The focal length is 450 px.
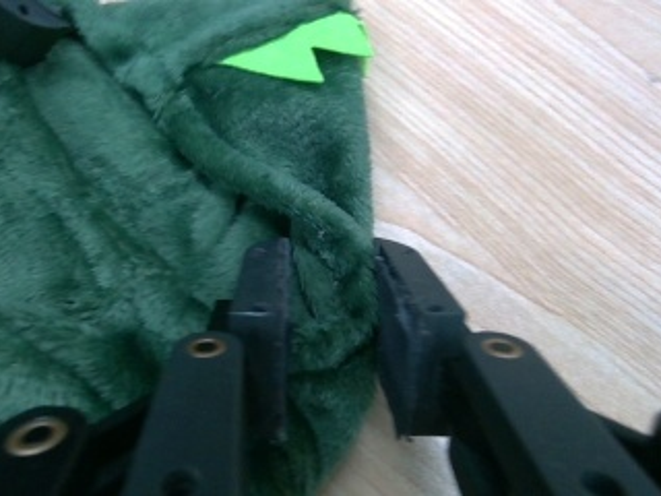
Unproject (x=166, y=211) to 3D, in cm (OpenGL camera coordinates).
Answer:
(-3.6, 0.8, -9.5)

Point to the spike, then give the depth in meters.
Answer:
(302, 50), 0.101 meters

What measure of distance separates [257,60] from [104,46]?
4.6 centimetres

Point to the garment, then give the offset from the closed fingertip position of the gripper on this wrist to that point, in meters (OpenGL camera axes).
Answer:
[63,230], offset (-0.051, 0.010, 0.029)

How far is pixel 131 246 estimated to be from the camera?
8.7cm

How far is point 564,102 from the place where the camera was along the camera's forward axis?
0.141 metres

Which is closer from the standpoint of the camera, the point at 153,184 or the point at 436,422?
the point at 436,422

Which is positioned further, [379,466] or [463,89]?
[463,89]

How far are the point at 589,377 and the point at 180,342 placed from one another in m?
0.097

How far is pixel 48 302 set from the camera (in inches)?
3.02

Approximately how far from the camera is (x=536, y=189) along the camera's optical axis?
13.0 centimetres

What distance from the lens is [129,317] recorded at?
0.079 meters

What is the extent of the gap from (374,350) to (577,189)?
8.1cm

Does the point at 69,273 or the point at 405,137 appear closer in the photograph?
the point at 69,273

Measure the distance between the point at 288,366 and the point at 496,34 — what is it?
13.0 cm

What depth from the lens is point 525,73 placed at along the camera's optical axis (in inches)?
5.67

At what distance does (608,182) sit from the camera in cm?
13.2

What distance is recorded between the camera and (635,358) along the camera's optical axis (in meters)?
0.115

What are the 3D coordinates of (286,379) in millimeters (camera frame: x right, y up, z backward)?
(-8, -22, -75)
